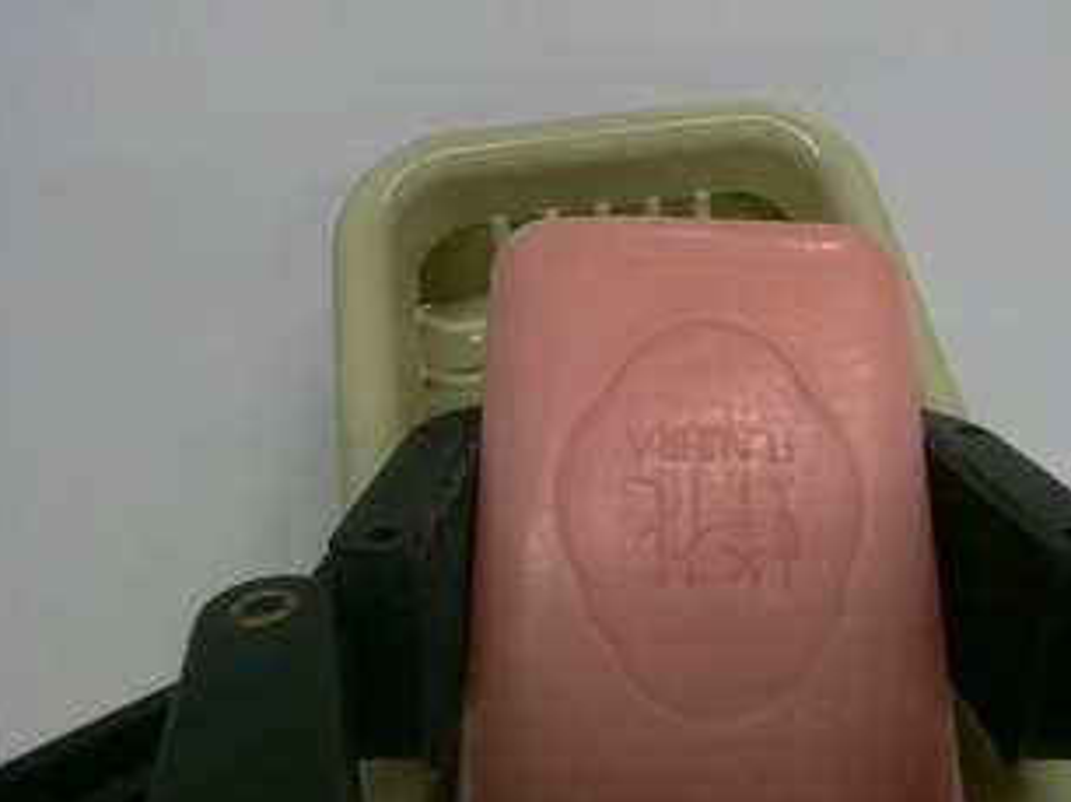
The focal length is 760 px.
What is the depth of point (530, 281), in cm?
8.6
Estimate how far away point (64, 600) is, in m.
0.123
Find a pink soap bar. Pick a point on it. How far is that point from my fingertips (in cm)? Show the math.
Where the fingertips would meet: pixel (677, 471), depth ≈ 11.4 cm
Pink soap bar: pixel (712, 702), depth ≈ 7.4 cm
Forward = object depth - fingertip depth = 7.4 - 11.4 = -4.0 cm
Right of the fingertips ≈ 0.0 cm
Down from the fingertips ≈ 2.0 cm
Straight-line distance = √(forward² + right² + down²) = √((-4.0)² + 0.0² + 2.0²) = 4.5 cm
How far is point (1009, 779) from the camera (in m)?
0.077
